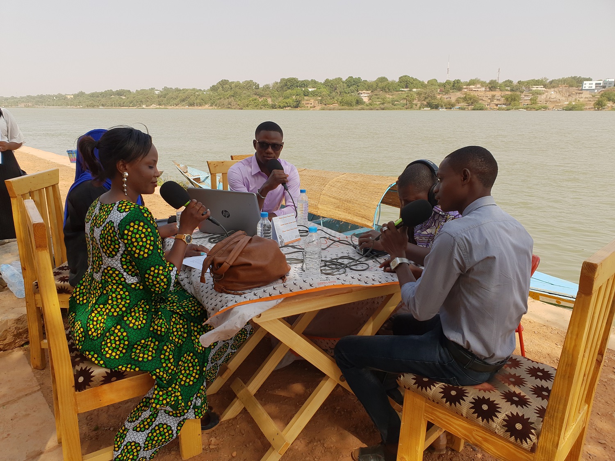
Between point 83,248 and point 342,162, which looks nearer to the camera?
point 83,248

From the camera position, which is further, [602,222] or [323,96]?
[323,96]

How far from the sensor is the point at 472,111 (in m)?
61.7

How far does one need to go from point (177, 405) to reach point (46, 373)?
59.0 inches

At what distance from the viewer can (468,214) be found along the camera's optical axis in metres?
1.62

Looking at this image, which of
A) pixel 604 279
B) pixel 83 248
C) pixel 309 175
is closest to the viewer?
pixel 604 279

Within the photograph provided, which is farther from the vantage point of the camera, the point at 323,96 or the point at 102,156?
the point at 323,96

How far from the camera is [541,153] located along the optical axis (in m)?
22.2

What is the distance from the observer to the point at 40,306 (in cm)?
270

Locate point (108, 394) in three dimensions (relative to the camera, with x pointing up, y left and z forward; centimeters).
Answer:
(-71, 86, 179)

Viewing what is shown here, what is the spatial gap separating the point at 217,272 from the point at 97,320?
578 mm

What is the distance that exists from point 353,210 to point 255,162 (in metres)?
1.40

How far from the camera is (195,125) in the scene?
44.9m

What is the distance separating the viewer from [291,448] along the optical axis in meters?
2.15

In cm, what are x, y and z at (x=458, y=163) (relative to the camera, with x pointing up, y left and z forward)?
(27, -61, 169)

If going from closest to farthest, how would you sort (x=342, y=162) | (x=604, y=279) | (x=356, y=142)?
(x=604, y=279) < (x=342, y=162) < (x=356, y=142)

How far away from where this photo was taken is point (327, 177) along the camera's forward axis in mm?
5215

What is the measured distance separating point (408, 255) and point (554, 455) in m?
1.06

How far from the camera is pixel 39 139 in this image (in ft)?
101

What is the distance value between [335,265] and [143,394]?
1059mm

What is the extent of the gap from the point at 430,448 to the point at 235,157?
432 centimetres

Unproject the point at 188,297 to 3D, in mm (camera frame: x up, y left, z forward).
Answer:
(-341, 602, 2109)

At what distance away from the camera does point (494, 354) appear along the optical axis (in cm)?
156
